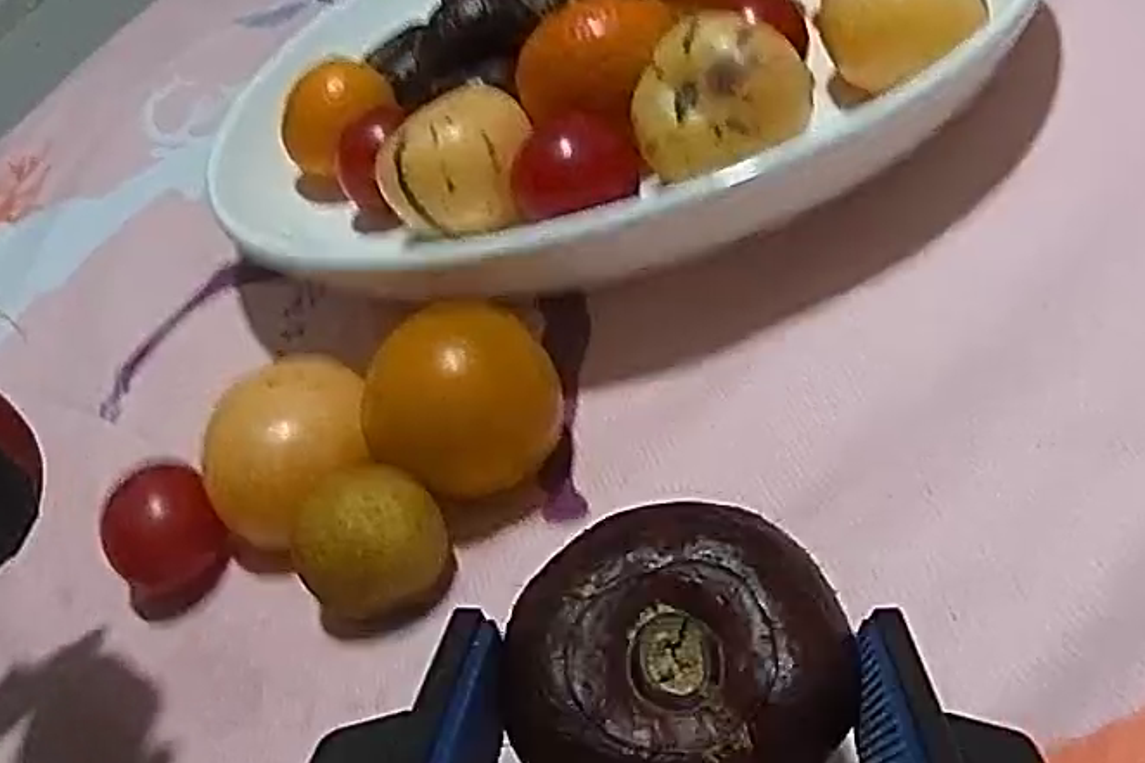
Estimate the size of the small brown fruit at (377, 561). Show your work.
Physical size ≈ 3.0 cm
Opposite edges: (333, 471), (406, 618)
Size in the image = √((406 − 333)² + (618 − 471)²) = 164 px
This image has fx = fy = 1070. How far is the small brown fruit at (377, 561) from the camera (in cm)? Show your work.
Distance from the camera = focal length × physical size ÷ size in the image = 1070 × 3.0 ÷ 164 = 19.6 cm
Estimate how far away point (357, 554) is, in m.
0.18
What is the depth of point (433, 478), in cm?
19.4
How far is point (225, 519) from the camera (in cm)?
20.5
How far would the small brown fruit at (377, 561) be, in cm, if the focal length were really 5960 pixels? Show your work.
Distance from the camera = focal length × physical size ÷ size in the image = 5960 × 3.0 ÷ 164 = 109.0 cm
